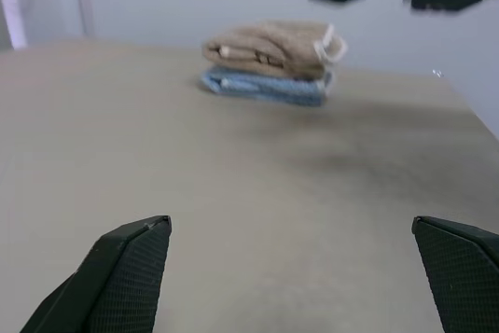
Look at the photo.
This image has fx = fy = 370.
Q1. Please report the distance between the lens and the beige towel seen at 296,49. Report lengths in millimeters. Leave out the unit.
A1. 434

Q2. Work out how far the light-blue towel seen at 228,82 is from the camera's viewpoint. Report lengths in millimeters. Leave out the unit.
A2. 485

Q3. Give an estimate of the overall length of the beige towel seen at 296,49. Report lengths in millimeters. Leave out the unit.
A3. 178

